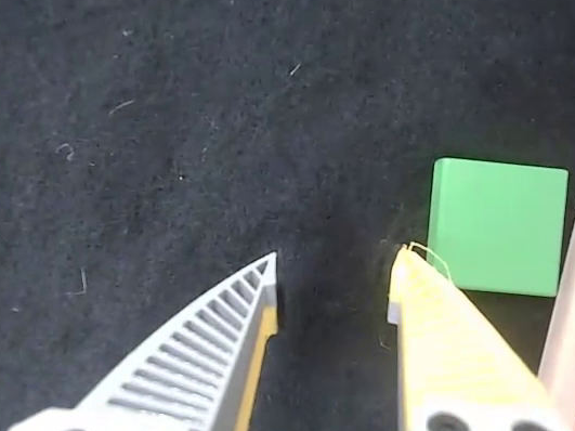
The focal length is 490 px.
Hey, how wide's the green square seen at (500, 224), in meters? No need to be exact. Approximately 0.04m.
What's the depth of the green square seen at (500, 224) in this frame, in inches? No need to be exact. 5in.
